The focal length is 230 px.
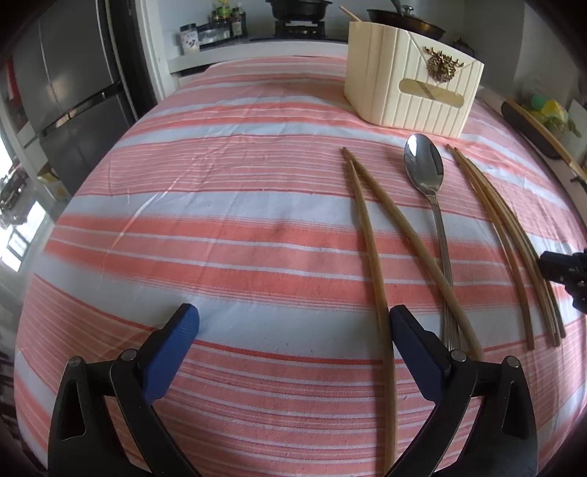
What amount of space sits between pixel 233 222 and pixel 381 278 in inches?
3.82

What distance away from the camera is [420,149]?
0.538 ft

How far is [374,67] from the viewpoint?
0.173 meters

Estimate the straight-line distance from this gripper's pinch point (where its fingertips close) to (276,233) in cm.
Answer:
4.2

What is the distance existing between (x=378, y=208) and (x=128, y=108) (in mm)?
833

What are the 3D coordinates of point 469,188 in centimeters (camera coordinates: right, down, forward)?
(17.4, -5.4, 16.6)

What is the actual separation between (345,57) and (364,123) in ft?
1.442

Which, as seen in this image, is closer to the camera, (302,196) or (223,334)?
(223,334)

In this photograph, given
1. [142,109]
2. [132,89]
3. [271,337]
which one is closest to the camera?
[271,337]

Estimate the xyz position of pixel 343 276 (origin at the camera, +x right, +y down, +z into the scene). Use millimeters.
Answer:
(28, 19, 122)

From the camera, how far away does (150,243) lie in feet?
0.442

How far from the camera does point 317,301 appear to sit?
114 mm

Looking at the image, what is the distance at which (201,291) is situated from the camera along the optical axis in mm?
116

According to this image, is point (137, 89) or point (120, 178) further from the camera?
point (137, 89)

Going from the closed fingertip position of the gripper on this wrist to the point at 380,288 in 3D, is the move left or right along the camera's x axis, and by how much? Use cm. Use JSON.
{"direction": "right", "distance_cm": 4.9}

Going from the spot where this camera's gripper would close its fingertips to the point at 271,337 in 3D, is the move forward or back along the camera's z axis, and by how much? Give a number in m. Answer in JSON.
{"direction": "back", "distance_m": 0.027}

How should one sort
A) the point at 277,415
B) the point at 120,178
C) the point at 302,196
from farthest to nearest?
the point at 120,178
the point at 302,196
the point at 277,415

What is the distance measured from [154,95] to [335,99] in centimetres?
59.6

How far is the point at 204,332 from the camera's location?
0.103m

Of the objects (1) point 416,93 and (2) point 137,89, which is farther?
(2) point 137,89

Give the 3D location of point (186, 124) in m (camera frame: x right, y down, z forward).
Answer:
(-0.129, -0.145, 0.229)

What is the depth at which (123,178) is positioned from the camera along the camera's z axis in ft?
0.590

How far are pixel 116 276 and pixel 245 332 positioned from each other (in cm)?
10.0

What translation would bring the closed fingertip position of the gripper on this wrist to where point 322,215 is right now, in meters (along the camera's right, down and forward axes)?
(0.020, -0.053, 0.015)

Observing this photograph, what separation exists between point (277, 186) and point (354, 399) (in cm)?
14.3

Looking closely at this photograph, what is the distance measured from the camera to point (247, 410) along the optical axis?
82 millimetres

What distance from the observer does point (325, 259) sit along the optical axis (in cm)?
12.8
